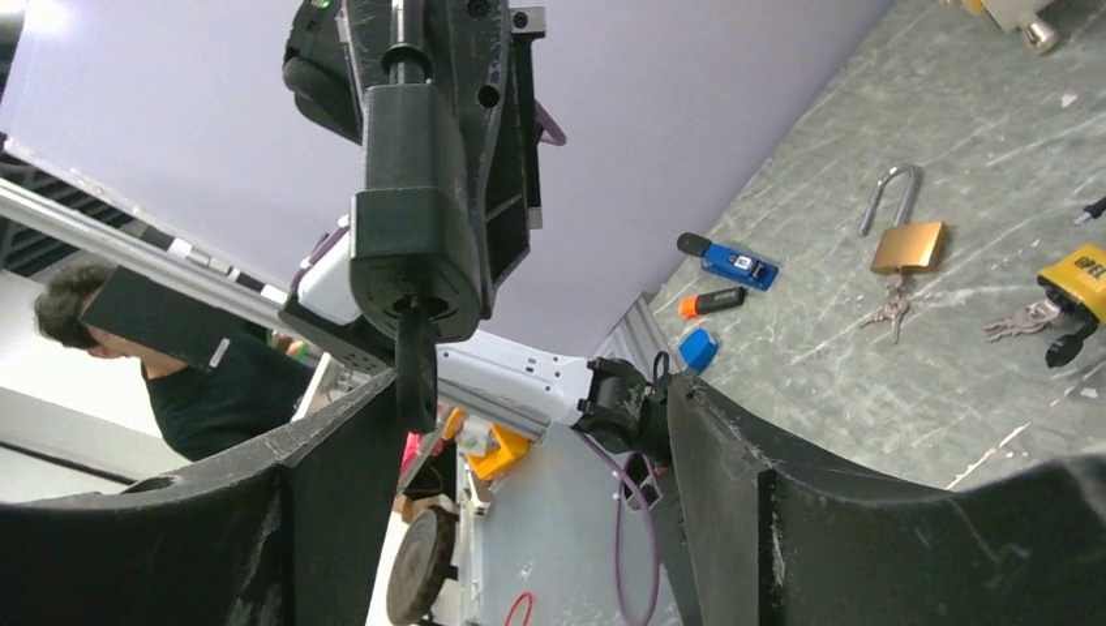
What's the minimum gripper opening that fits around the black key at 415,363? Reply in plain English.
Answer:
Best guess: 10 mm.
wondering how long the black key at 415,363 is
Reply in plain English.
Answer:
Looks like 31 mm.
What is the depth value of the black key at 415,363? Reply in plain English.
Answer:
It's roughly 134 mm from the lens.
